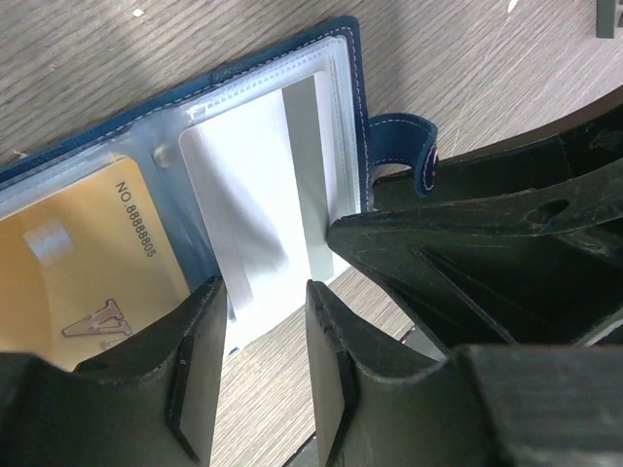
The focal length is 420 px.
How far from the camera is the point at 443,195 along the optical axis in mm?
169

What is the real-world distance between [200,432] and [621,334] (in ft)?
0.37

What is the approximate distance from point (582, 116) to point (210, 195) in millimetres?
119

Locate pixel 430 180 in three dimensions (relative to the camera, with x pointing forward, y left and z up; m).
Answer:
(0.168, -0.046, 0.021)

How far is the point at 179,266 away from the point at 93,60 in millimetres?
63

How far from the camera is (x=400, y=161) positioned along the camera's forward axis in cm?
17.7

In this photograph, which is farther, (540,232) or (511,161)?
(511,161)

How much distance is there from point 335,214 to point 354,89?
0.157ft

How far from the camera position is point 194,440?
8.2 centimetres

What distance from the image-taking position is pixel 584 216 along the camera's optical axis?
0.09 metres

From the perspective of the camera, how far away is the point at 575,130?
13.6 cm

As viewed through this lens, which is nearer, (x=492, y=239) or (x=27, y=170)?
(x=27, y=170)

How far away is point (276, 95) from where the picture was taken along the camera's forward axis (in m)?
0.13

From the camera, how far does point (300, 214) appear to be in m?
0.16

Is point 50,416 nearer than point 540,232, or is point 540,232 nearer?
point 50,416

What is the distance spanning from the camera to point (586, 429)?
3.2 cm

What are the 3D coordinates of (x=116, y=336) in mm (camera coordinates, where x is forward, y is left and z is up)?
(124, 60, -32)

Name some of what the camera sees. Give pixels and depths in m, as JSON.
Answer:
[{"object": "white card", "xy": [253, 204], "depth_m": 0.140}, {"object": "orange card", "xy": [44, 263], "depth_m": 0.103}]
